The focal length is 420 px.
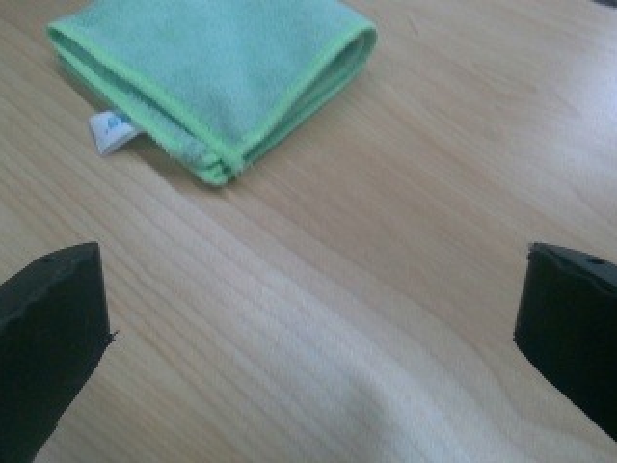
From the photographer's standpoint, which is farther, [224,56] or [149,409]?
[224,56]

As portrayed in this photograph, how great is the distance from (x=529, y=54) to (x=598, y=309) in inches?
8.95

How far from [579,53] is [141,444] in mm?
306

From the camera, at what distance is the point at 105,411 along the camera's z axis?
5.47 inches

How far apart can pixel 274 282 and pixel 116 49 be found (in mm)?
137

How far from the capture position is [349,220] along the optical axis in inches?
7.35

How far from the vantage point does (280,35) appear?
0.202 m

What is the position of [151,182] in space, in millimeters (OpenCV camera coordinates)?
(-72, -22, 186)

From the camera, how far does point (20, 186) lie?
0.177 metres

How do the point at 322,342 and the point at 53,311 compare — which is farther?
the point at 322,342

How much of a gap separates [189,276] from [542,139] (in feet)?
0.615

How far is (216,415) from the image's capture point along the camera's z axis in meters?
0.143

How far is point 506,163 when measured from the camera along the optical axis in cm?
21.3

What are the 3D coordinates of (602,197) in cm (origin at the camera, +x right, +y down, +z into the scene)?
(13.7, -1.6, 20.8)

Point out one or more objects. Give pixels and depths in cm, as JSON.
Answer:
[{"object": "cloth", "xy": [218, 68], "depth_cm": 19.2}]

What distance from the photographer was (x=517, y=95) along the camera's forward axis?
0.778 feet

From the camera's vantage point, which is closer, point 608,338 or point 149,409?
point 608,338

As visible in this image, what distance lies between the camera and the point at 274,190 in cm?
19.0
